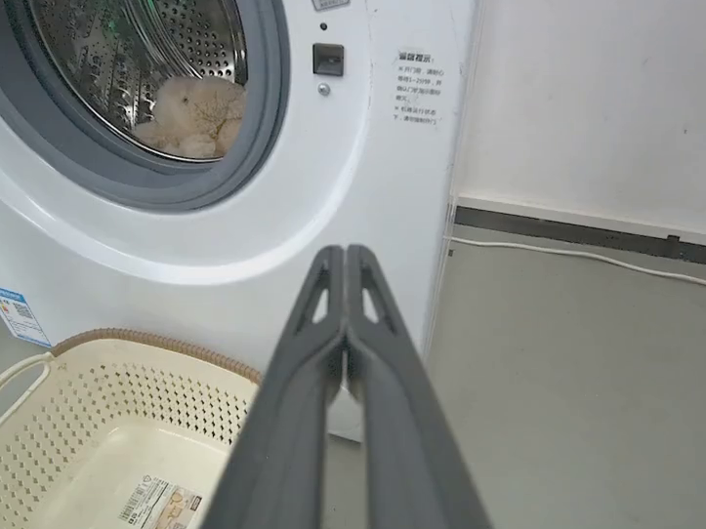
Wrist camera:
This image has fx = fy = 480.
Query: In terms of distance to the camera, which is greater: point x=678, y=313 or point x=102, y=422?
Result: Point x=678, y=313.
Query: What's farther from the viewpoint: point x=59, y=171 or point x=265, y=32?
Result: Point x=59, y=171.
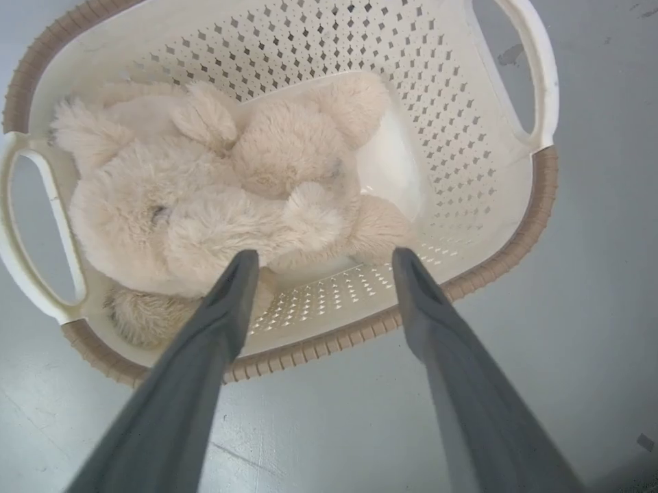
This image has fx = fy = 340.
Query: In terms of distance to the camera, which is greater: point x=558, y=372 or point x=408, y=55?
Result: Point x=558, y=372.
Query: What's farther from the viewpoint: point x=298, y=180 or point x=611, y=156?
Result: Point x=611, y=156.
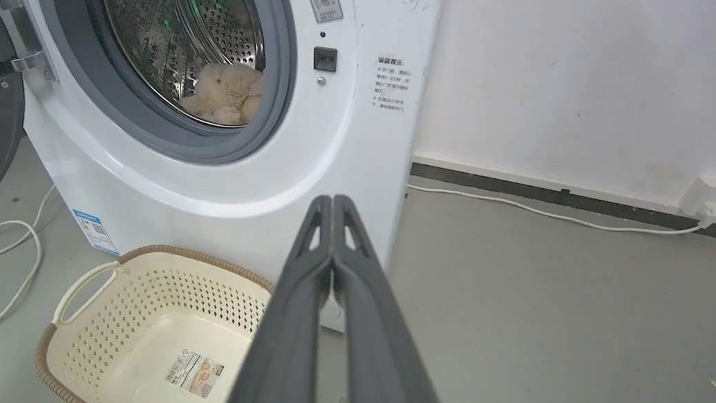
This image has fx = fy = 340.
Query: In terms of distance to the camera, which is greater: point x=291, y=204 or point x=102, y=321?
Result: Point x=102, y=321.
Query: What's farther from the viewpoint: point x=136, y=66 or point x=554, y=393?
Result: Point x=554, y=393.
